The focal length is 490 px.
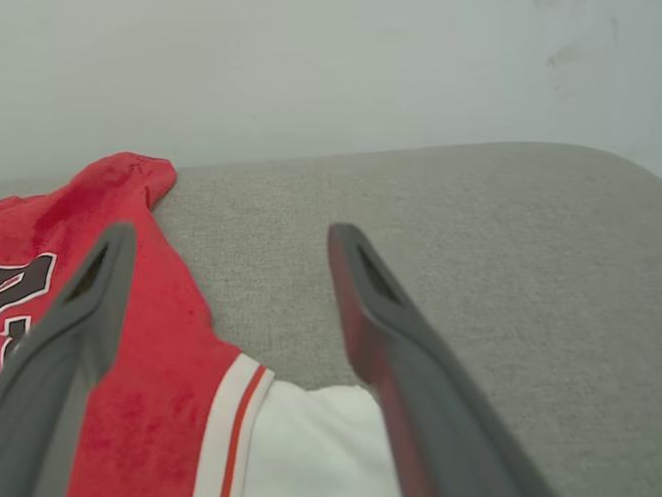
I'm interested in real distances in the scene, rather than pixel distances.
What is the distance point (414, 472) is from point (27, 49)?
0.626 m

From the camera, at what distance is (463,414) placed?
0.242 feet

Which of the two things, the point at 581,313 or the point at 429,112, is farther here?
the point at 429,112

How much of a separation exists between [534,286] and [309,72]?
0.380 m

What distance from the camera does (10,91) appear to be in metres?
0.525

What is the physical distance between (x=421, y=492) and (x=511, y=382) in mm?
202

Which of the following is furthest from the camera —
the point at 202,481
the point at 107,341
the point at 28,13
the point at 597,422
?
the point at 28,13

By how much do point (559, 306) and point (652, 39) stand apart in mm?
492

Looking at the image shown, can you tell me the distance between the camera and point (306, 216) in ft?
1.195

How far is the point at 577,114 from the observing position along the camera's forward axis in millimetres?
664

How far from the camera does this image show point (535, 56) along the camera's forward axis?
613 mm

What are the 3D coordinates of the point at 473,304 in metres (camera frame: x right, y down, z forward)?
(0.076, 0.030, 0.295)

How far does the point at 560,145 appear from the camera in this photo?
510 millimetres

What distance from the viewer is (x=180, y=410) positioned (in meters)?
0.218

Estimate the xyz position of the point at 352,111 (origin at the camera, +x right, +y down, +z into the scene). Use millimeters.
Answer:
(26, -172, 616)

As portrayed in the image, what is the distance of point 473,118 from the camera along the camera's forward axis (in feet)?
2.122

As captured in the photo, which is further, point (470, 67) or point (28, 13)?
point (470, 67)

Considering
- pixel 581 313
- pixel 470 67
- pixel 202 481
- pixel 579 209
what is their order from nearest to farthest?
pixel 202 481, pixel 581 313, pixel 579 209, pixel 470 67

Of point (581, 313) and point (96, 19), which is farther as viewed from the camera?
point (96, 19)

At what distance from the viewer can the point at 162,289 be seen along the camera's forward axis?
0.903ft

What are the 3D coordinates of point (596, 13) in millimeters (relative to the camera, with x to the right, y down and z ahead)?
(298, -267, 596)

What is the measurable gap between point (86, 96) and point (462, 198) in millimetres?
451

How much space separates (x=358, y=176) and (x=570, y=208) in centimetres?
15.3
